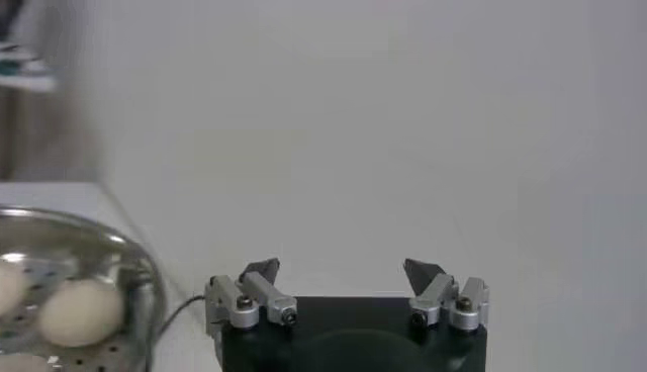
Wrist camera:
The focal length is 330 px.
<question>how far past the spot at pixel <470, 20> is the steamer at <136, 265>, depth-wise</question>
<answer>53mm.</answer>
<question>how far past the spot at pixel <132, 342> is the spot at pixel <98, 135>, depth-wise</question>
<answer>543mm.</answer>
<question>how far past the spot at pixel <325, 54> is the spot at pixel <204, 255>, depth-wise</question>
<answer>182mm.</answer>
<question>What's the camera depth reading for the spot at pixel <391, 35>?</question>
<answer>389mm.</answer>
